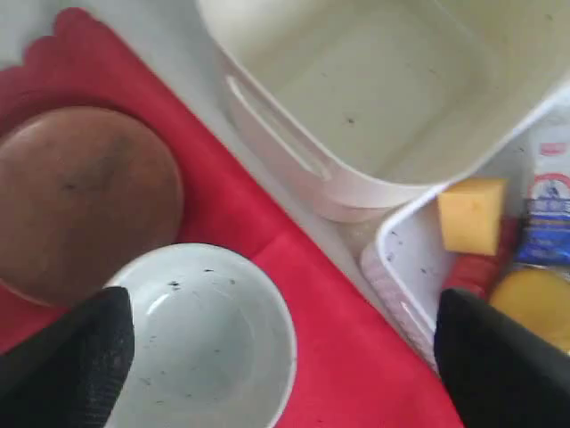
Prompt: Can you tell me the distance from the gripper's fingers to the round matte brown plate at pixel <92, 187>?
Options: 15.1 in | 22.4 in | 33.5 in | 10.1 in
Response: 10.1 in

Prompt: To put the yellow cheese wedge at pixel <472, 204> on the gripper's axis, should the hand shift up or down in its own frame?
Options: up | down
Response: down

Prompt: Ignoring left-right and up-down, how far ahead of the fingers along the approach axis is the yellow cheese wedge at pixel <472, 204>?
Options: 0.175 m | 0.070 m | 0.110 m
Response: 0.175 m

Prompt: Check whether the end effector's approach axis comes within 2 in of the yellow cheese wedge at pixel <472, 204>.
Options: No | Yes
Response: No

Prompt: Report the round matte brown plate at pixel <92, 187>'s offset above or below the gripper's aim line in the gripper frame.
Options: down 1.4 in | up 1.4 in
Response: down 1.4 in

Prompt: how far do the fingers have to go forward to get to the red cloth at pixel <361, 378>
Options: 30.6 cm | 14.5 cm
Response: 14.5 cm

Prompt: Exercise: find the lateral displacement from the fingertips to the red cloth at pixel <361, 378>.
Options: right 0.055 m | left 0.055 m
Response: right 0.055 m

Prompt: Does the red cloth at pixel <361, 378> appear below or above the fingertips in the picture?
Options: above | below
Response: below

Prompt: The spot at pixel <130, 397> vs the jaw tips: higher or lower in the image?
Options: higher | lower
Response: lower

